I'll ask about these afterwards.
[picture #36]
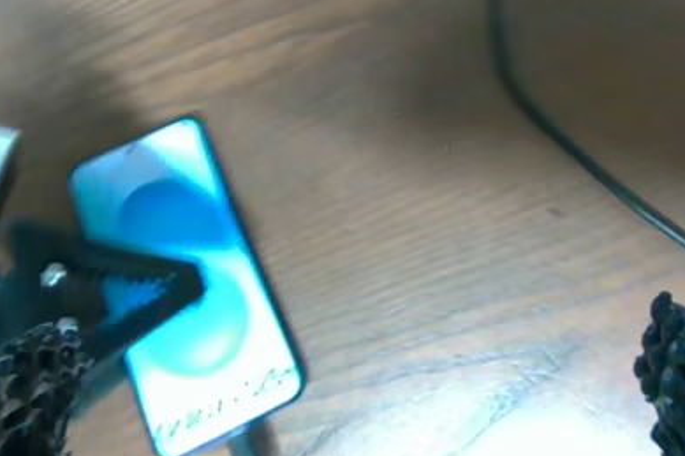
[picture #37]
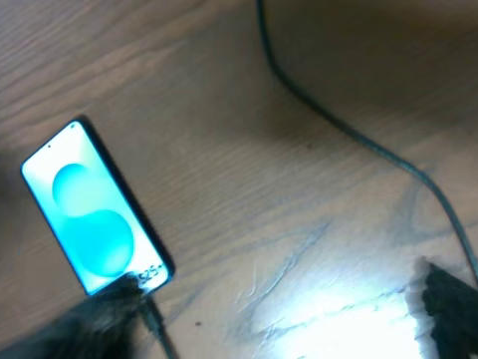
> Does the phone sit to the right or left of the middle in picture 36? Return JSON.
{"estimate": "left"}
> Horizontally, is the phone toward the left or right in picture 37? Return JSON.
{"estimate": "left"}
